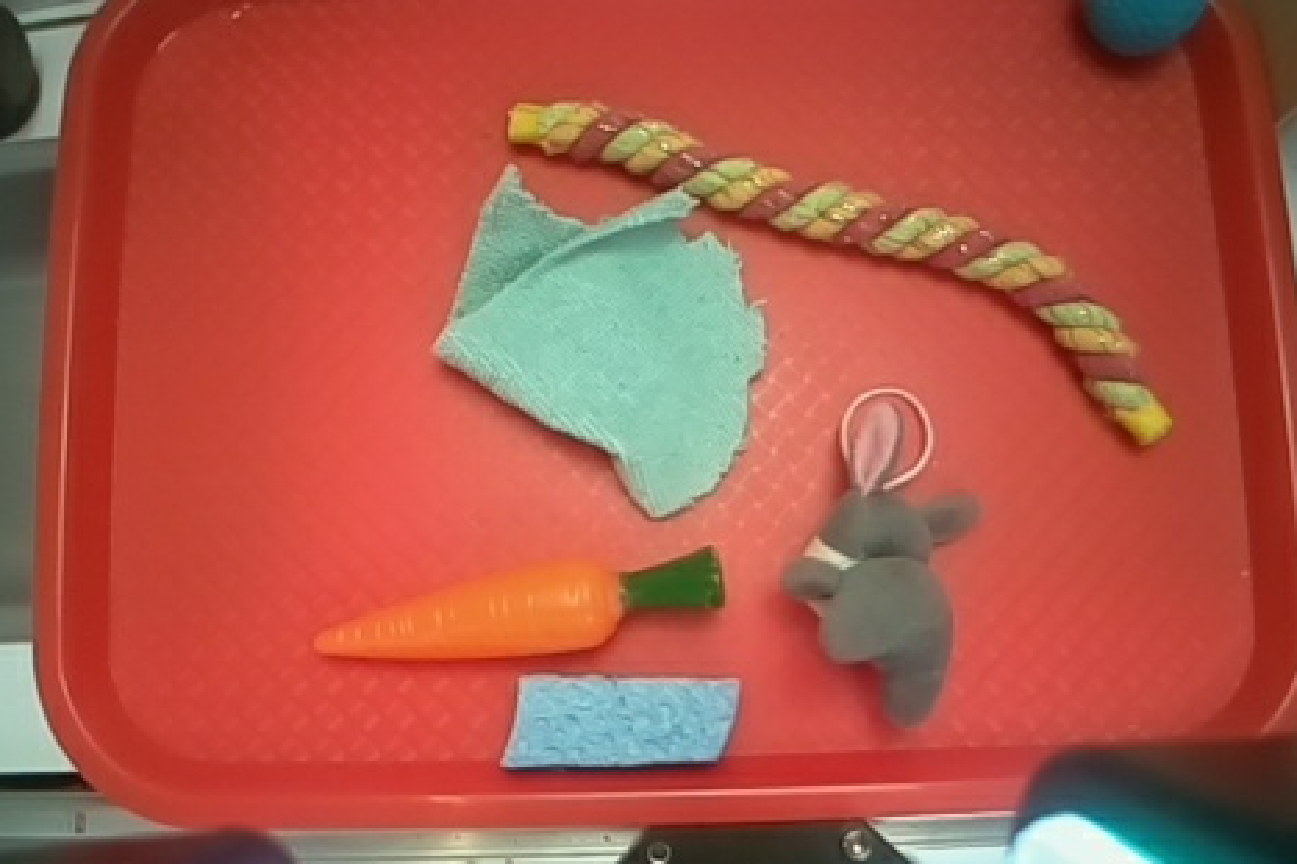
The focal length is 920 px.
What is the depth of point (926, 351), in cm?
29.7
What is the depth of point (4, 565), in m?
0.296
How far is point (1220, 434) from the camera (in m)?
0.296
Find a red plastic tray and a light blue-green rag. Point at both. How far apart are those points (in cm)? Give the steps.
Red plastic tray: at (254, 301), depth ≈ 30.0 cm
Light blue-green rag: at (615, 343), depth ≈ 28.0 cm
Difference in the image plane ≈ 12.4 cm
Depth difference = 30.0 - 28.0 = 2.0 cm
Distance = sqrt(difference in the image plane^2 + depth difference^2) = sqrt(12.4^2 + 2.0^2) = 12.6 cm
